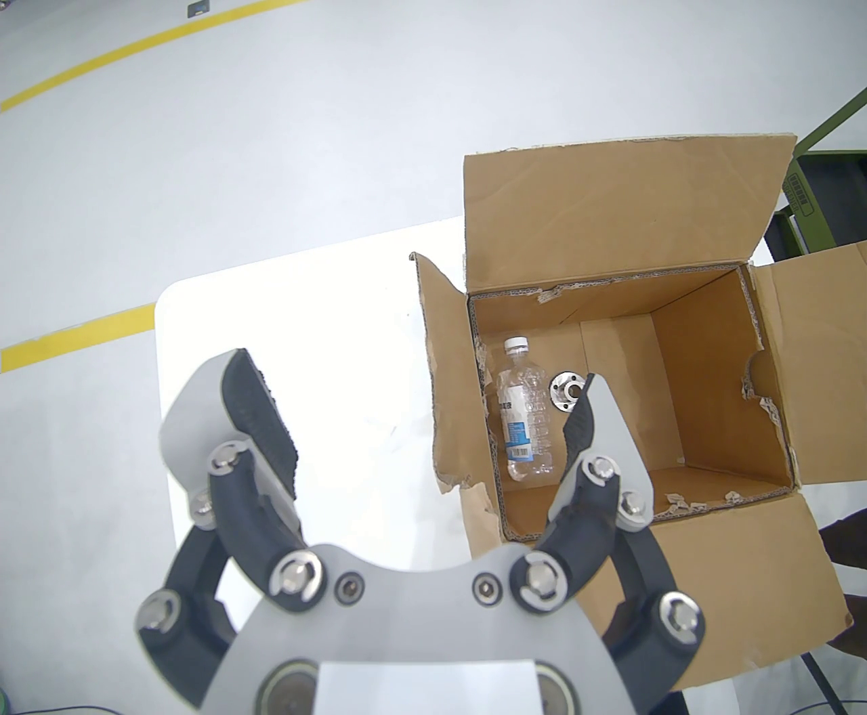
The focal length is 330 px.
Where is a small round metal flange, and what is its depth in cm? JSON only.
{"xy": [567, 391], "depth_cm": 45.7}
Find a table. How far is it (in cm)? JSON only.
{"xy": [286, 317], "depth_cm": 49.1}
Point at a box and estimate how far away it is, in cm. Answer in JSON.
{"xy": [705, 366], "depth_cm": 38.5}
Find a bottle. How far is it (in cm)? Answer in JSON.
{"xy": [524, 420], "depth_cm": 40.8}
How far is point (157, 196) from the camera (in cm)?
122.6
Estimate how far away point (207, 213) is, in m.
1.211
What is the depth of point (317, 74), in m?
1.313
